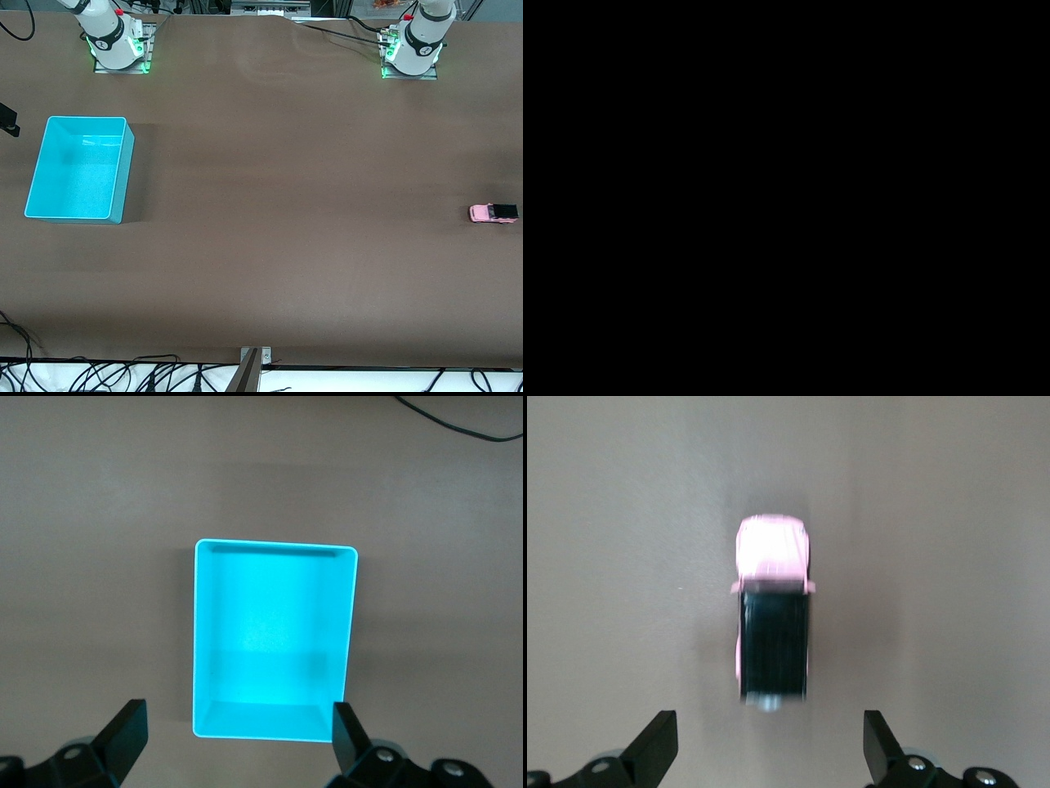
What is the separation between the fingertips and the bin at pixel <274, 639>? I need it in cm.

38.6

